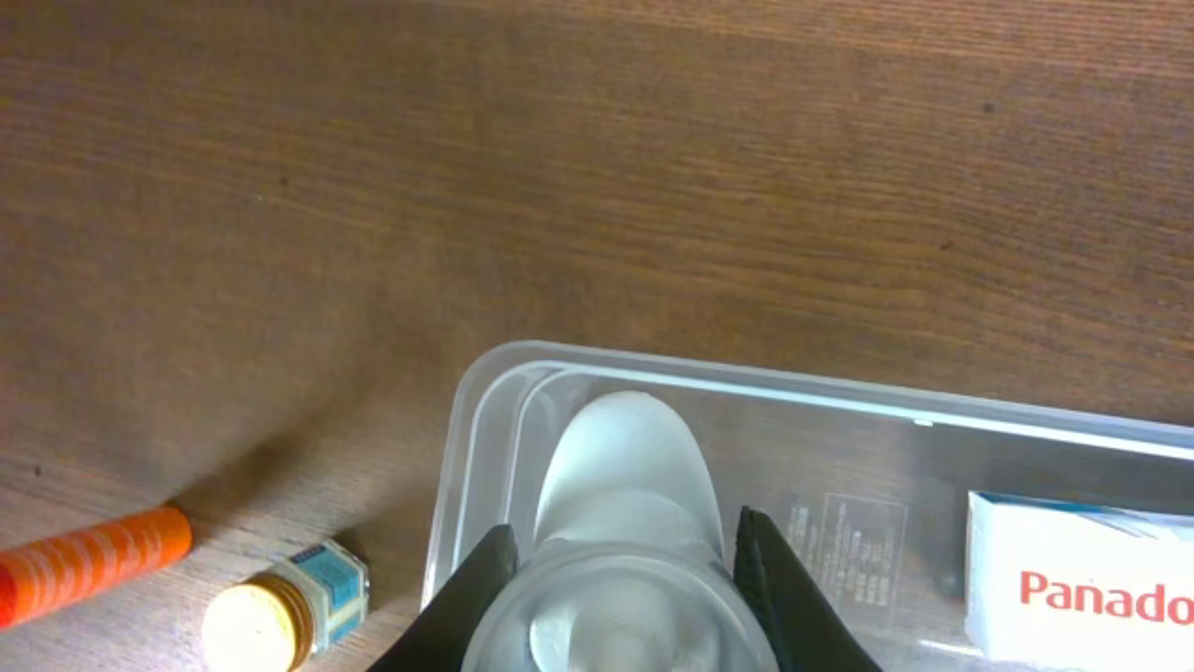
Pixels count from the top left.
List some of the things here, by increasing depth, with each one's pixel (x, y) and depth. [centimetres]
white Panadol box: [1064, 585], 18.3 cm
small jar with yellow lid: [284, 615], 21.7 cm
orange tube: [40, 577], 22.1 cm
clear plastic container: [870, 486], 22.8 cm

